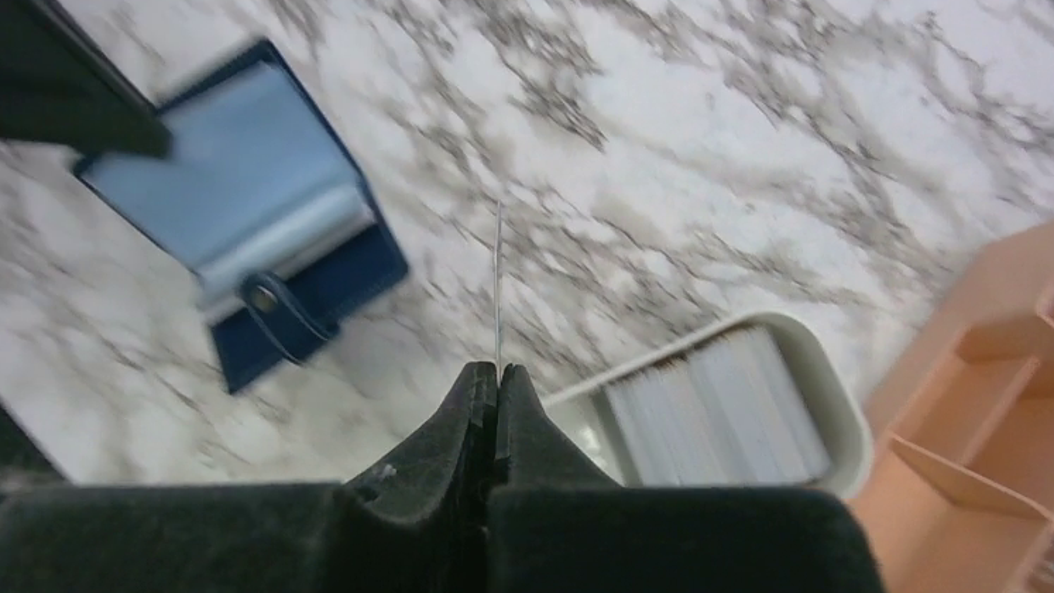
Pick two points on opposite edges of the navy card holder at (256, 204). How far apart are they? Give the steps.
Physical size: about 12.5 cm
Edges: (168, 100), (334, 335)
Size in pixels = sqrt((334 - 168)^2 + (335 - 100)^2) = 288 px
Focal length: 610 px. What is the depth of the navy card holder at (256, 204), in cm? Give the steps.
Distance from the camera = focal length * physical size / size in pixels = 610 * 12.5 / 288 = 26.5 cm
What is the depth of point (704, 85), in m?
0.42
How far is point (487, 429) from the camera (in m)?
0.10
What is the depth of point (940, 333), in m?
0.36
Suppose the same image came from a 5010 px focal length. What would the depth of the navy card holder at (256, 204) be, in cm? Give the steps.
Distance from the camera = focal length * physical size / size in pixels = 5010 * 12.5 / 288 = 217.4 cm
